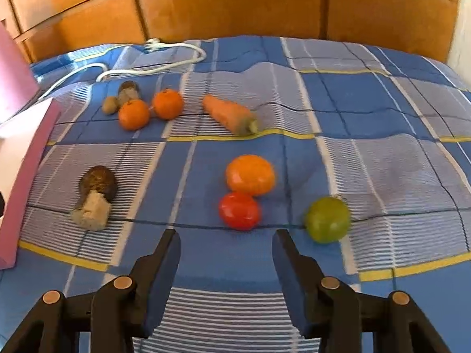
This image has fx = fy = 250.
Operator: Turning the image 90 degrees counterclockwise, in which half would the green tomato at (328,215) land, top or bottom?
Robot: top
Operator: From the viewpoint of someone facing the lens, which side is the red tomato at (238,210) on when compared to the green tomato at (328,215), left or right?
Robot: right
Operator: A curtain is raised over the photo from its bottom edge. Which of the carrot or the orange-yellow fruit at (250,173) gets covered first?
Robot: the orange-yellow fruit
